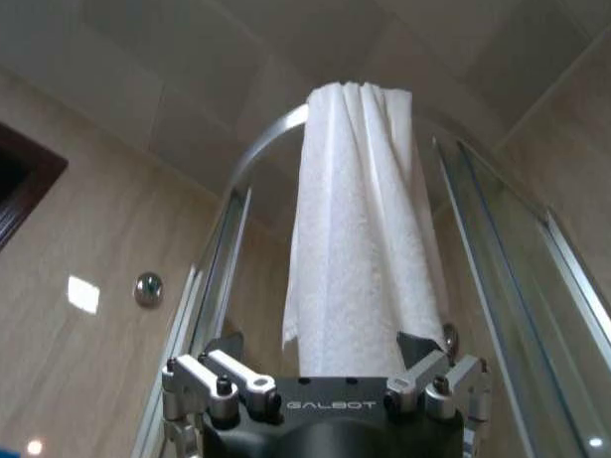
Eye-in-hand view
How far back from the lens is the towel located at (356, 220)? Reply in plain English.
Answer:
About 44.6 cm.
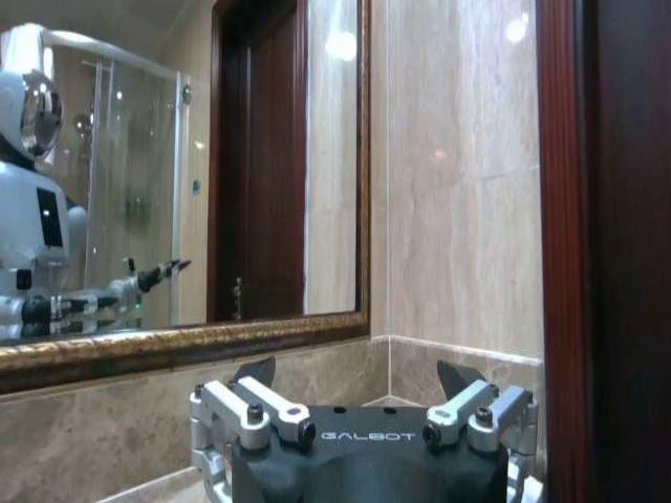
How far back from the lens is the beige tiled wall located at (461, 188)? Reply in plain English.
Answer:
About 78.2 cm.
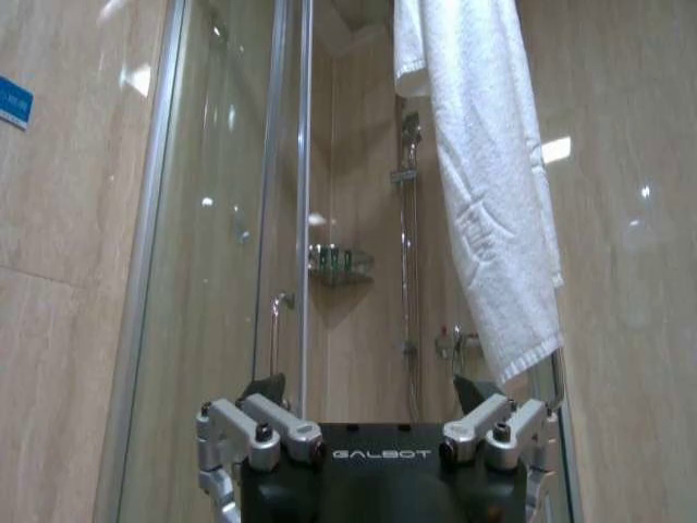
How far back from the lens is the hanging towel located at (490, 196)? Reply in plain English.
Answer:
About 55.9 cm.
